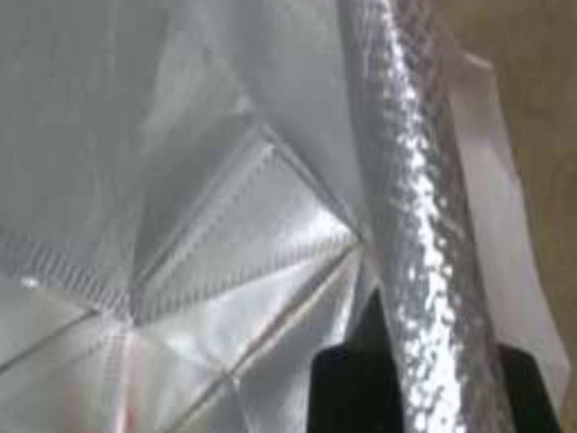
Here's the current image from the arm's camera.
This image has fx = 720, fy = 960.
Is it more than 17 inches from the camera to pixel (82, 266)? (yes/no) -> no
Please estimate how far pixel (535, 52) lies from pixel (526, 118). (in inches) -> 4 inches
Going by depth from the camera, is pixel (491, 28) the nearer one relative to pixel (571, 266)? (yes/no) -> no
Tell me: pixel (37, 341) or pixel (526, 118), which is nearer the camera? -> pixel (37, 341)
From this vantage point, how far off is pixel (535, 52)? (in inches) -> 38 inches
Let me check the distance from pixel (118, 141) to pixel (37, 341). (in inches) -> 3 inches
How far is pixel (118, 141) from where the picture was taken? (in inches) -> 11 inches
